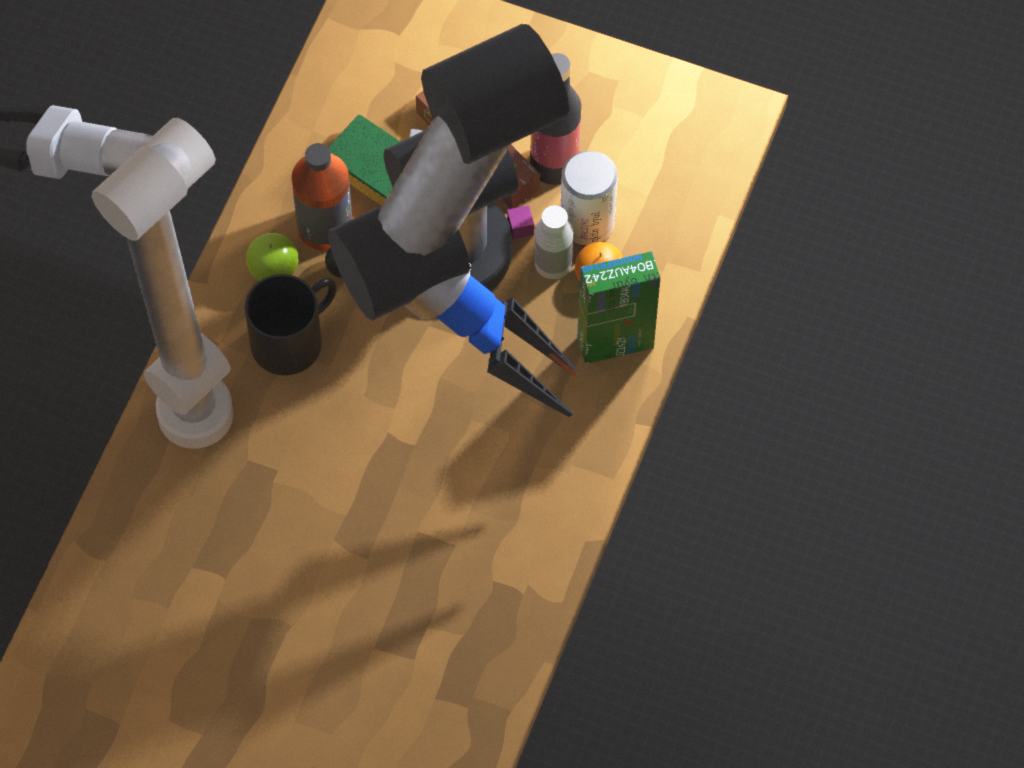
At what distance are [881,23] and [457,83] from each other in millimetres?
1717

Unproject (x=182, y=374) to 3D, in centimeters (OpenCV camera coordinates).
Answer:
(-37.3, -1.1, 365.7)

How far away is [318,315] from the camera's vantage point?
378.5 cm

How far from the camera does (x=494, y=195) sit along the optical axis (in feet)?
12.18

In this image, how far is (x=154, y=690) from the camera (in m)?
3.66

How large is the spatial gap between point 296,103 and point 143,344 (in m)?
0.79

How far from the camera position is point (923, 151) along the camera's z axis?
4824 millimetres

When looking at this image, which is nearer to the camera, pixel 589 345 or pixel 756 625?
pixel 589 345

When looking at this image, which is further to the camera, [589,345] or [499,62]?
[589,345]

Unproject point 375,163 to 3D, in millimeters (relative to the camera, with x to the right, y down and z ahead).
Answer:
(-166, -268, 3924)

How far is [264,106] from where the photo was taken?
15.925 feet

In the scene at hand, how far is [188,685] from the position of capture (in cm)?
366.1

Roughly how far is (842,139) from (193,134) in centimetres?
155.9

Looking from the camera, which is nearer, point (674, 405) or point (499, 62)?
point (499, 62)

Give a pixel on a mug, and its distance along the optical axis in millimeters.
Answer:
(286, 322), 3860 millimeters

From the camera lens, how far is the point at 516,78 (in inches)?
131.74

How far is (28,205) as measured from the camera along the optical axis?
188.10 inches

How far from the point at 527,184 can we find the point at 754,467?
84.2 cm
